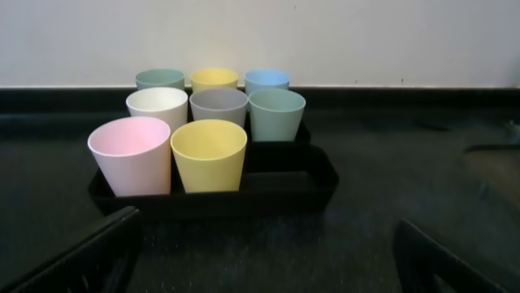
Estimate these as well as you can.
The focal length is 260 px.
Input: Which side of the frame, right or left, would you cut away to lose the green cup near (275, 115) while keeping the pink cup near (128, 146)?
Output: right
Input: Is it false that the pink cup near (128, 146) sits right of the photo's centre?
Output: yes
